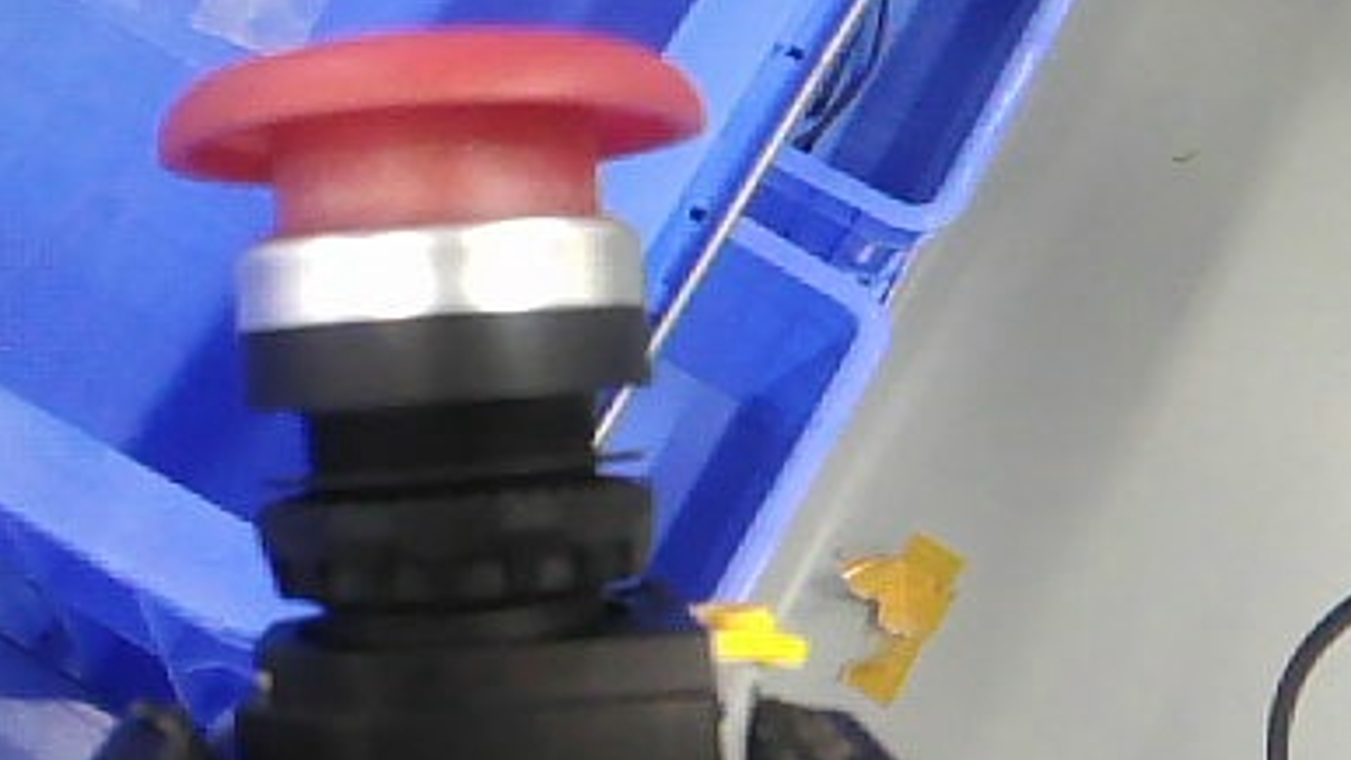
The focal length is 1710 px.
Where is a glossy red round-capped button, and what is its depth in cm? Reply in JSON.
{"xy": [439, 124], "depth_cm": 11.4}
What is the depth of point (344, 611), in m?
0.119
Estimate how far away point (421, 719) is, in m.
0.113
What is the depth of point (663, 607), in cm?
12.0
